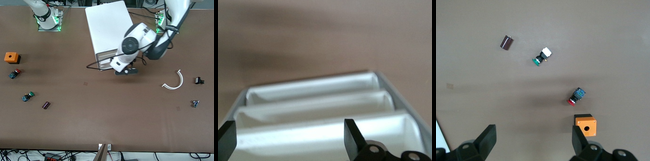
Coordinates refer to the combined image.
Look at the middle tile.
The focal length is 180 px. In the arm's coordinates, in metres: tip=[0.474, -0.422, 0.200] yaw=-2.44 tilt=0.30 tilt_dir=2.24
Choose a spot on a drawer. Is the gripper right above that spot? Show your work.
Drawer: pixel (325, 140)
Where the gripper would land: (297, 45)
Error right in the picture ≈ 0.038 m
Error up in the picture ≈ -0.076 m
Picture right, in the arm's axes = (cos(yaw), sin(yaw)) = (cos(-2.44), sin(-2.44)) = (-0.764, -0.645)
Picture up, in the arm's axes = (-sin(yaw), cos(yaw)) = (0.645, -0.764)
Move = error right × picture right + error up × picture up = 0.038 × (-0.764, -0.645) + (-0.076) × (0.645, -0.764) = (-0.078, 0.034) m
Goal = tip + move = (0.474, -0.422) + (-0.078, 0.034) = (0.396, -0.388) m
Distance to move = √((-0.078)² + 0.034²) = 0.085 m
Lined up (within 0.02 m)? 0.085 ≥ 0.02, so no
